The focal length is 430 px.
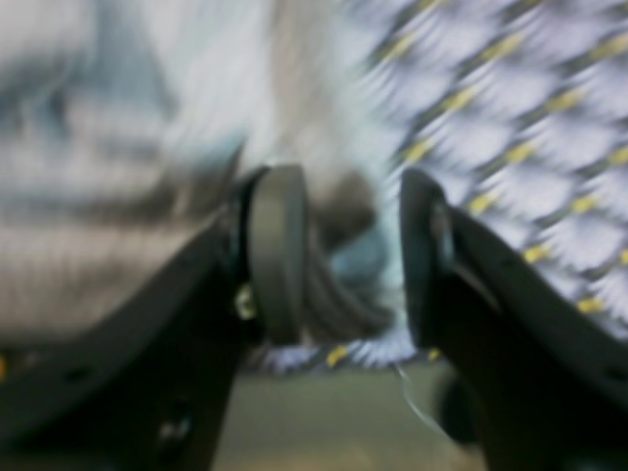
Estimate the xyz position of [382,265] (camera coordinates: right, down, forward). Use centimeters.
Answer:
(2.7, 1.2, 16.4)

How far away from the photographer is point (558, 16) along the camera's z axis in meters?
0.155

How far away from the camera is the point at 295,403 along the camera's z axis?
170mm

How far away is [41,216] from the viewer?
163 millimetres

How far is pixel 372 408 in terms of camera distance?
0.170 meters

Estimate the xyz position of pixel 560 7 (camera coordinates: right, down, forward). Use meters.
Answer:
(0.095, -0.088, 0.155)

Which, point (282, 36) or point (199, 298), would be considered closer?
point (199, 298)

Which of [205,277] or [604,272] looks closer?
[205,277]

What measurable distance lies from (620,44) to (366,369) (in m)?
0.161

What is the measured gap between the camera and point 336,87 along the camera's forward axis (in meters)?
0.162

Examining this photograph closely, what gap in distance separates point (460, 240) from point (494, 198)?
9.0 centimetres

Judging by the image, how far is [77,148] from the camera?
0.162 meters

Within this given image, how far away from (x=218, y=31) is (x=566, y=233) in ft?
0.507

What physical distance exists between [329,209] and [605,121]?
0.375 ft

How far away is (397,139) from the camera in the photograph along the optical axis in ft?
0.536

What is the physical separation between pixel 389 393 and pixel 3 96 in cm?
18.0

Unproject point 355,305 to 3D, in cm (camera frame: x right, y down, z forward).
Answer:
(1.6, 2.6, 16.3)

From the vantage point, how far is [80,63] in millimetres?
160

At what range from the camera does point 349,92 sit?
0.534 feet

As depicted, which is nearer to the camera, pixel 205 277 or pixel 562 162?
pixel 205 277

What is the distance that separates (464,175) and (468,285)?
0.096m
